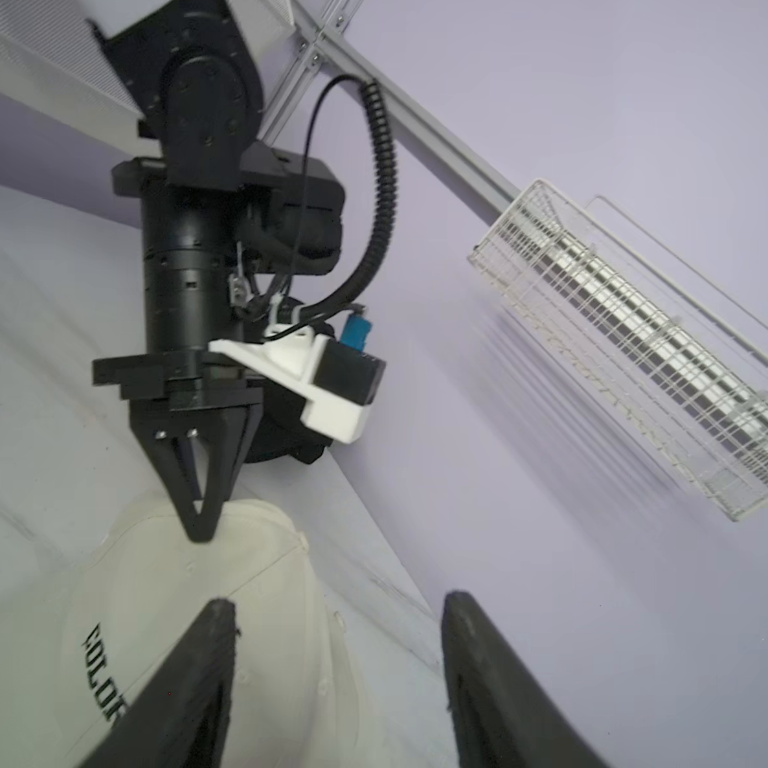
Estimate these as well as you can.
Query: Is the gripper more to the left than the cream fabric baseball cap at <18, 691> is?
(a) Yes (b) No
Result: (b) No
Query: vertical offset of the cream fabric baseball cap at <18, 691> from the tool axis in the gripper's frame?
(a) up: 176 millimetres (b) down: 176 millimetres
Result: (b) down: 176 millimetres
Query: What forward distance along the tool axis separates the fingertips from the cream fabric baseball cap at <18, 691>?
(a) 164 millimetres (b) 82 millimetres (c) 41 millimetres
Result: (b) 82 millimetres
